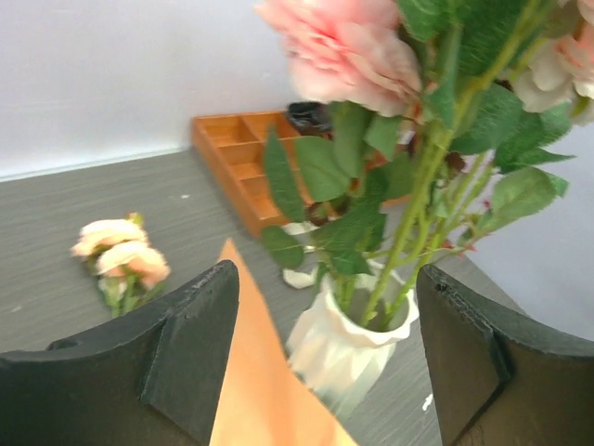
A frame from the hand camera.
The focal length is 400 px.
From the camera's viewpoint, the closer of point <543, 225> and point <256, 163> is point <543, 225>.
From the camera's viewpoint, the closer of point <146, 34> and point <581, 58> is point <581, 58>.
From the camera's viewpoint, the closer of point <173, 244> and point <189, 186> is point <173, 244>.
